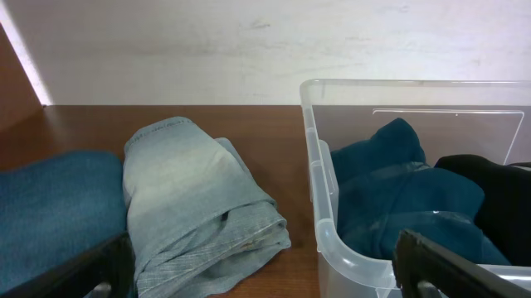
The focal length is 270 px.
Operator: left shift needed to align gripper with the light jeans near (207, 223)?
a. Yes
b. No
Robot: a
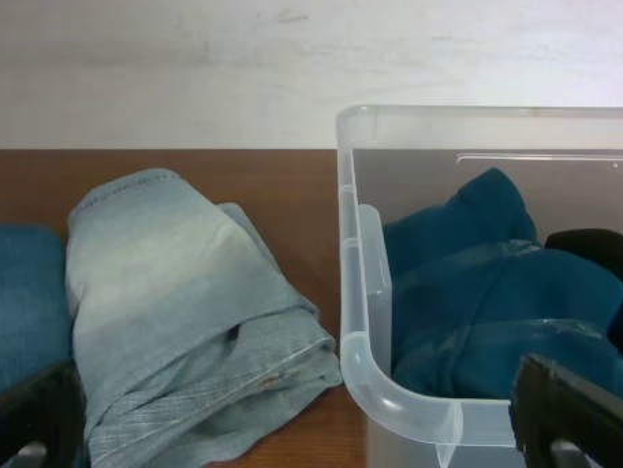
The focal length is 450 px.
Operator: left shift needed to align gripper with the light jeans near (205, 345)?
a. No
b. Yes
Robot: b
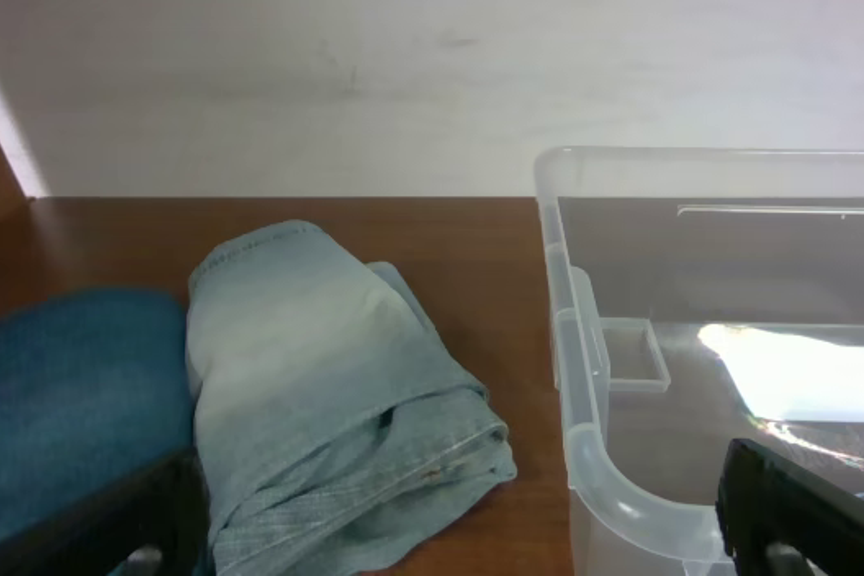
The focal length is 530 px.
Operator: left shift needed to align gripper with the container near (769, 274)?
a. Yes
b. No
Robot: b
